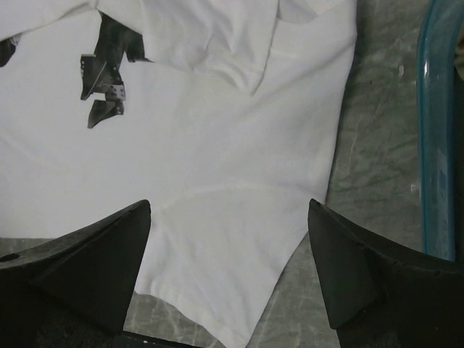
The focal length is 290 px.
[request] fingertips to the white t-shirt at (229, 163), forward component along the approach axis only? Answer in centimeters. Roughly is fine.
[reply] 10cm
